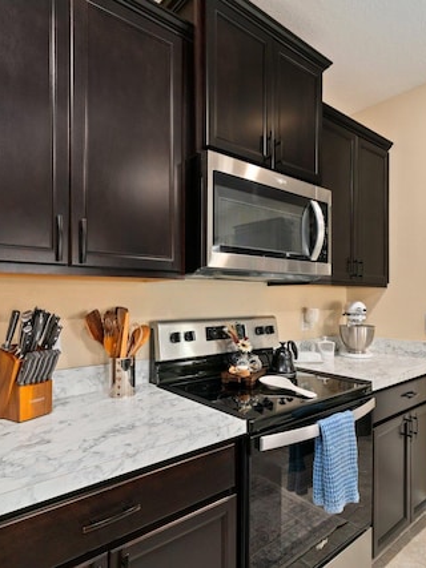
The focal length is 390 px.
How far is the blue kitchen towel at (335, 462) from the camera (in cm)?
148.0
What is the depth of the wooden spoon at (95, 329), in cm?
152.2
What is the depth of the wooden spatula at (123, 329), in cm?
151.0
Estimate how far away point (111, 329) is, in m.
1.515
